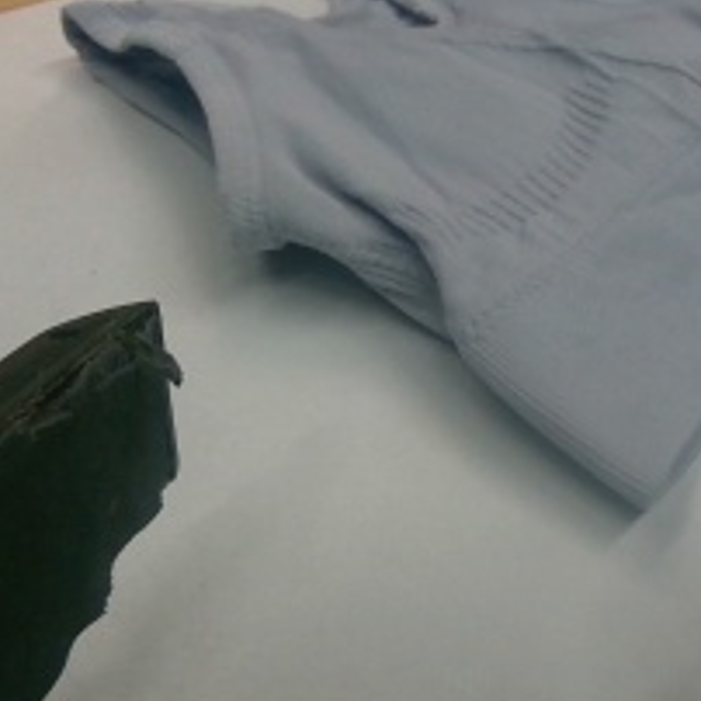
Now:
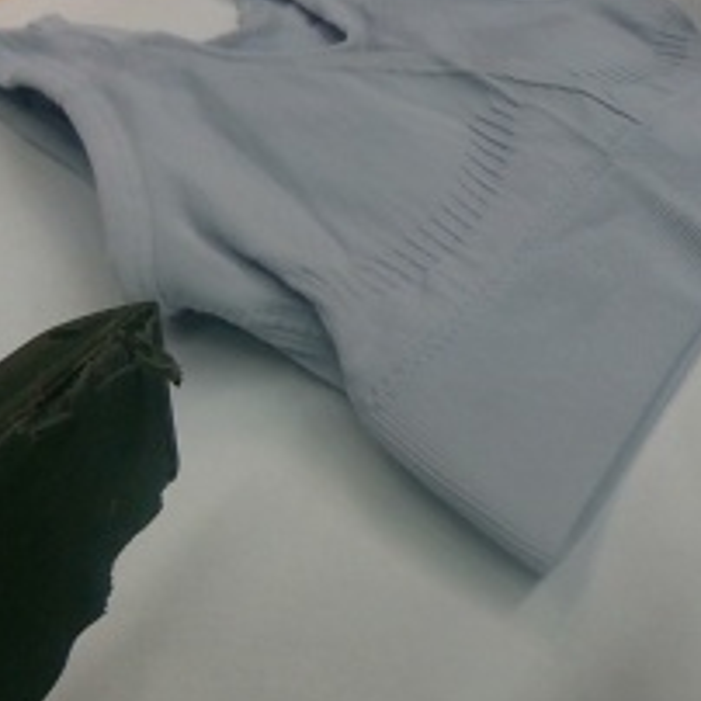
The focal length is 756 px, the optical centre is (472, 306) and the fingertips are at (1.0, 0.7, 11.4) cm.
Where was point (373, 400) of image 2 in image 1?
[473, 331]
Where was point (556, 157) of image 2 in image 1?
[650, 129]
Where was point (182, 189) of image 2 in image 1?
[290, 132]
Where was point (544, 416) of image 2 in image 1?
[641, 362]
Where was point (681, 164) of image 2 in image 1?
out of view
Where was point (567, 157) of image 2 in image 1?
[661, 130]
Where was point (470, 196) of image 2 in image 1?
[565, 158]
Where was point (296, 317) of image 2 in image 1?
[396, 256]
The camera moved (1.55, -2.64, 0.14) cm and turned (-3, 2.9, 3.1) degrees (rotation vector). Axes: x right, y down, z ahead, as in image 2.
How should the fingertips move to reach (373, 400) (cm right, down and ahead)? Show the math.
Match in image 1: (473, 331)
Lens distortion: small
Corrected for the turn = (473, 331) rotated by (3, -2.9, -3.1) degrees = (435, 292)
Disparity in y = 292 − 400 = -108 px
Pixels from centre = 292 − 306 = -14 px
Depth = (focal length × move down − pixels from centre × move ahead) ÷ disparity = (756 × (-2.64) − (-14) × 0.14) ÷ (-108) = (-1995.84 − (-1.96)) ÷ (-108) = -1993.88 ÷ (-108) = 18.5 cm
Right of the camera = (x − centre x) × depth ÷ focal length = (373 − 472) × 18.5 ÷ 756 = -2.4 cm
Down from the camera = (y − centre y) × depth ÷ focal length = (400 − 306) × 18.5 ÷ 756 = 2.3 cm
From the fingertips = (right, down, depth) − fingertips = (-2.4, 2.3, 18.5) − (1.0, 0.7, 11.4) = (-3.4, 1.6, 7.1) cm
If I closed now, would that point be between the fingertips? no
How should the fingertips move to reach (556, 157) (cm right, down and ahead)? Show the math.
Match in image 1: (650, 129)
Lens distortion: small
Corrected for the turn = (650, 129) rotated by (3, -2.9, -3.1) degrees = (601, 80)
Disparity in y = 80 − 157 = -77 px
Pixels from centre = 80 − 306 = -226 px
Depth = (focal length × move down − pixels from centre × move ahead) ÷ disparity = (756 × (-2.64) − (-226) × 0.14) ÷ (-77) = (-1995.84 − (-31.64)) ÷ (-77) = -1964.2 ÷ (-77) = 25.5 cm
Right of the camera = (x − centre x) × depth ÷ focal length = (556 − 472) × 25.5 ÷ 756 = 2.8 cm
Down from the camera = (y − centre y) × depth ÷ focal length = (157 − 306) × 25.5 ÷ 756 = -5.0 cm
From the fingertips = (right, down, depth) − fingertips = (2.8, -5.0, 25.5) − (1.0, 0.7, 11.4) = (1.8, -5.7, 14.1) cm
If I closed now, would that point be between the fingertips? no
